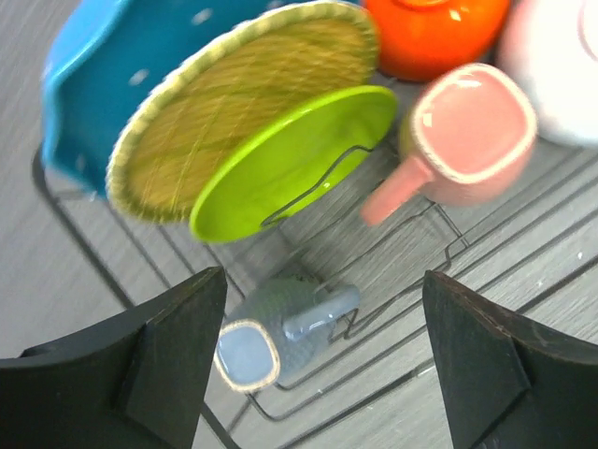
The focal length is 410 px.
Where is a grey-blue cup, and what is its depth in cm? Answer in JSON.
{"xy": [278, 327], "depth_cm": 24.3}
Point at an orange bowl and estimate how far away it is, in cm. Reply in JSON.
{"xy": [438, 33], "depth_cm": 24.0}
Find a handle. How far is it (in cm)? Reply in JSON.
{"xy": [342, 301], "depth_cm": 26.8}
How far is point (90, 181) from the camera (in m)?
0.23
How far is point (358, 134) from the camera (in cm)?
26.7
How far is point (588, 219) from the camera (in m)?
0.29
